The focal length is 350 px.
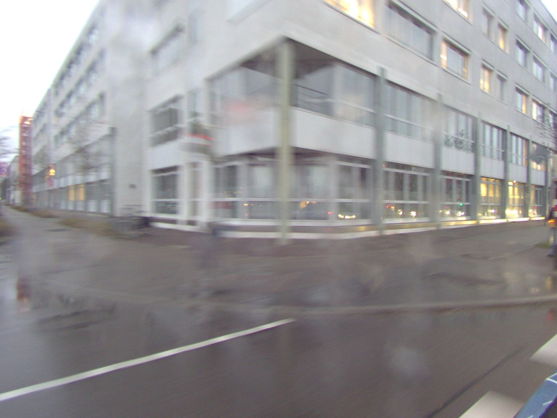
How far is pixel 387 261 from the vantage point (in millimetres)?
9182

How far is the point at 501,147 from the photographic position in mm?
24960

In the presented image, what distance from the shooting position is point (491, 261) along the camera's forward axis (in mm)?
9614

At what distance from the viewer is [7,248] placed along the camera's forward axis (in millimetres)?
12136

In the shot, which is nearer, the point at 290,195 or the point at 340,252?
the point at 340,252

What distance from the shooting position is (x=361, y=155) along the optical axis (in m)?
14.9

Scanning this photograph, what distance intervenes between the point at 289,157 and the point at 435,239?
6.51 m

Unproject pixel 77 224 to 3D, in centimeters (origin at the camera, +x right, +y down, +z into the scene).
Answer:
(-1040, 77, 1812)

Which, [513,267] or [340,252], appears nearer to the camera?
[513,267]

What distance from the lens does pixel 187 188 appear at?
57.6 feet

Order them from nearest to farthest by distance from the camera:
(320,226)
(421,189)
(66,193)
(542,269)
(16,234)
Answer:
(542,269) → (320,226) → (16,234) → (421,189) → (66,193)

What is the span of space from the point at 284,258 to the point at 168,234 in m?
7.15

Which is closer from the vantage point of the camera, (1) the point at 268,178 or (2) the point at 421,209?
(1) the point at 268,178

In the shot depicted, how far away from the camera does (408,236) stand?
14587 millimetres

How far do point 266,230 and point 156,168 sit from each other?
10.8 meters

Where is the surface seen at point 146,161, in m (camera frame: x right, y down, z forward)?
(-8.16, -2.83, 21.64)

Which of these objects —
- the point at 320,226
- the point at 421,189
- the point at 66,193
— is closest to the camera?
the point at 320,226

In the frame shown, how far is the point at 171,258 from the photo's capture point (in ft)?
31.3

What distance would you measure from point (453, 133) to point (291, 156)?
11239 millimetres

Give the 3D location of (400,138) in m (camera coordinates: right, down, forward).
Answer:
(5.70, -3.18, 16.56)

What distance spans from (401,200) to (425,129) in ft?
13.0

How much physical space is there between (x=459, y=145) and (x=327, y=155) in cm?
1501

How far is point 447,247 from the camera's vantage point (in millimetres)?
11866
